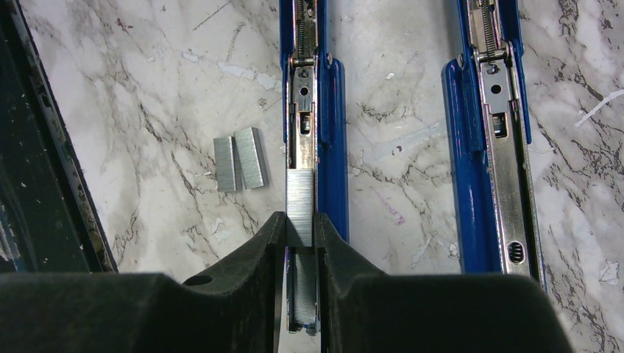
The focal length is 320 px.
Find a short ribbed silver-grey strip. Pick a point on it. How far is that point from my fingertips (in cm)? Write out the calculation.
Where the fingertips would meet: at (302, 218), depth ≈ 14.9 cm
Short ribbed silver-grey strip: at (248, 136), depth ≈ 18.7 cm
Ahead = object depth − fingertip depth = 18.7 − 14.9 = 3.8 cm
Right of the fingertips ≈ -3.3 cm
Down from the fingertips ≈ -4.3 cm
Total distance = √(ahead² + right² + down²) = √(3.8² + (-3.3)² + (-4.3)²) = 6.6 cm
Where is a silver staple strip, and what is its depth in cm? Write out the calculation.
Position in the image: (299, 176)
Edge pixels: (300, 169), (300, 245)
Span in the image = 245 − 169 = 76 px
Actual span ≈ 3.6 cm
Depth = focal length × actual span / span in the image = 320 × 3.6 / 76 = 15.2 cm
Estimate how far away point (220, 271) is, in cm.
8.0
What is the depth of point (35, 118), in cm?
24.0
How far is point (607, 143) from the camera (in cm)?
14.9
